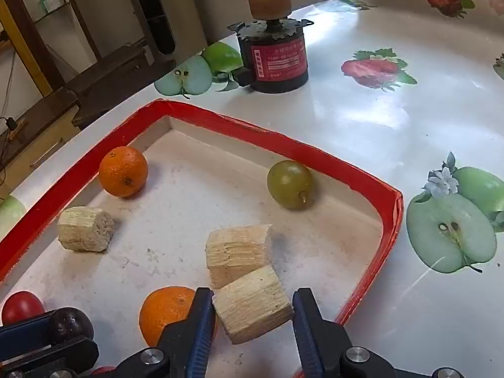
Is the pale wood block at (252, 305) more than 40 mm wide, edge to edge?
nope
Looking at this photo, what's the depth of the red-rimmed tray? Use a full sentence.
The red-rimmed tray lies at roughly 215 mm from the camera.
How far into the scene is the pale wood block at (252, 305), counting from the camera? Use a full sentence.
The pale wood block at (252, 305) appears at a camera distance of 109 mm.
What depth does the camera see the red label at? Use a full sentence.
From the lens, the red label is about 234 mm away.
